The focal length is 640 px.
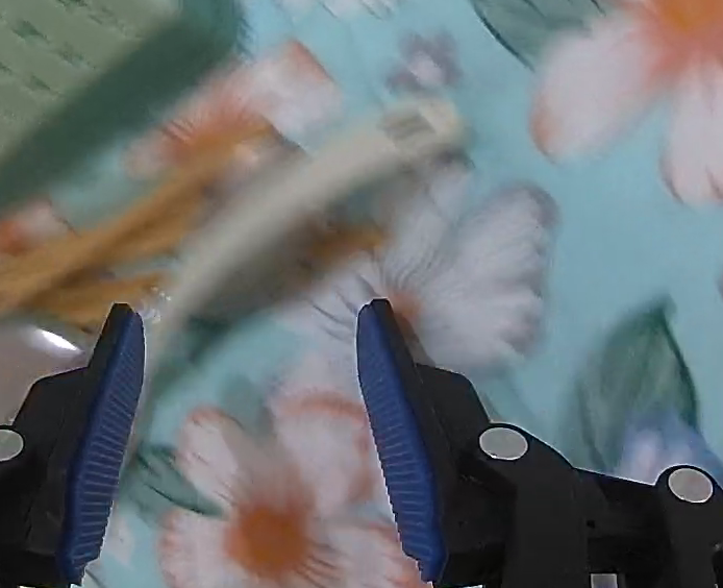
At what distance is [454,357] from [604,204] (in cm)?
4.0

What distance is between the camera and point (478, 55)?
129 millimetres

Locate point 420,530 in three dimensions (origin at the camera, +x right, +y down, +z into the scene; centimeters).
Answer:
(0.8, 3.1, 8.0)

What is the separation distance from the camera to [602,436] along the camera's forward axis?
105 mm

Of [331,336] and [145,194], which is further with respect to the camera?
[145,194]

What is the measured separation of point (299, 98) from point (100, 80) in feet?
0.233

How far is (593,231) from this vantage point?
0.112m

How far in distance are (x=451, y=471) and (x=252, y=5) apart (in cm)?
14.7

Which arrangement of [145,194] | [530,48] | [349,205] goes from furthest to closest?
[145,194], [349,205], [530,48]

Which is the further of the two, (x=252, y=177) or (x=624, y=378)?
(x=252, y=177)

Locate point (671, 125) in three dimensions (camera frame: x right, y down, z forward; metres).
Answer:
(0.058, -0.027, 0.105)

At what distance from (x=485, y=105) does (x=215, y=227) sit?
0.259 feet

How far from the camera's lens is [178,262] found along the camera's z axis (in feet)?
0.571

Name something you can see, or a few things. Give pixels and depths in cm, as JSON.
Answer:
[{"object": "chopsticks", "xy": [70, 266], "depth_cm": 19.8}]

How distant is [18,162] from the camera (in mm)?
208

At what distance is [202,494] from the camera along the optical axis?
156 mm

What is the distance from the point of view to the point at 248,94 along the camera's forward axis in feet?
0.551

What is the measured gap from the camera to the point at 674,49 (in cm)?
10.5
